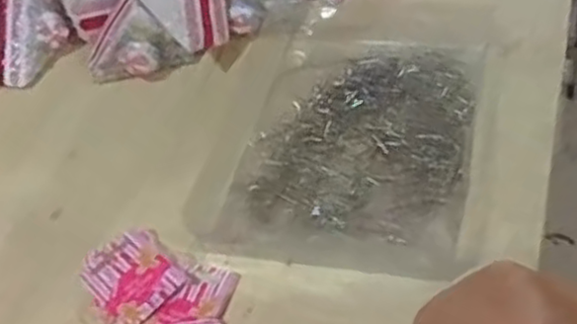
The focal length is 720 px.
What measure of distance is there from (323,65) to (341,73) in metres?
0.021

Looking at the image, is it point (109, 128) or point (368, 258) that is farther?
point (109, 128)

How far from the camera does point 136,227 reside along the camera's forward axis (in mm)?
513

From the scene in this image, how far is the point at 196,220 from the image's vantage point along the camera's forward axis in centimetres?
50.6

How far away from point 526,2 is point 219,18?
0.843 ft

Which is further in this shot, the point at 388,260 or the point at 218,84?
the point at 218,84

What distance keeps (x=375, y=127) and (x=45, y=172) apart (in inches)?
9.97

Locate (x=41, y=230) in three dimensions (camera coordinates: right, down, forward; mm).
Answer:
(-175, 49, 533)

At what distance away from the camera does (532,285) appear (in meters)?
0.210

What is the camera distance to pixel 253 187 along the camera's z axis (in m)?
0.511

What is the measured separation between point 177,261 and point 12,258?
12.2 cm

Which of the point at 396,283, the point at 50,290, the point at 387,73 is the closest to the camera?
the point at 396,283

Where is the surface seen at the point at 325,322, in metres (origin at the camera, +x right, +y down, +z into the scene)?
(0.023, 0.096, 0.434)

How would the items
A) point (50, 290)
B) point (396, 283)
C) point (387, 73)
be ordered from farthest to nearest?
1. point (387, 73)
2. point (50, 290)
3. point (396, 283)

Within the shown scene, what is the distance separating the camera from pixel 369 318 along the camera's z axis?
428 mm

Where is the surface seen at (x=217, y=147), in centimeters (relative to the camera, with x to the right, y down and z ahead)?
(-5.2, -1.1, 54.1)

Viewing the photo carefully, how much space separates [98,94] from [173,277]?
211 millimetres

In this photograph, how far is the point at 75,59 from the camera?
25.95 inches

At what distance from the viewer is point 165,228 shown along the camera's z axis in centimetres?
51.0

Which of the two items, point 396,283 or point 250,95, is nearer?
point 396,283

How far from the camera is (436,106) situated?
1.733 ft

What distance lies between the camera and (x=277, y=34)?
61.3cm

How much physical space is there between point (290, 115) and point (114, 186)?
14.0 centimetres
